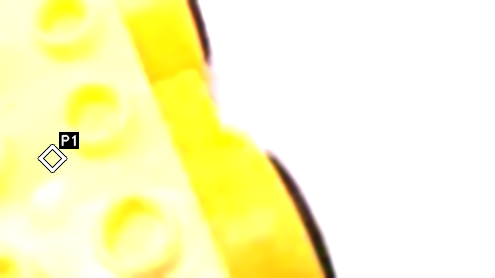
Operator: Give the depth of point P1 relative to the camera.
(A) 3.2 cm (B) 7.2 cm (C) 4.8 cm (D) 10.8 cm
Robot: B
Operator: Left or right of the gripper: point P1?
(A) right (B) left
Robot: B
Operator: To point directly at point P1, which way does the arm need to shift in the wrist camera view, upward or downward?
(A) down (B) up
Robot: B
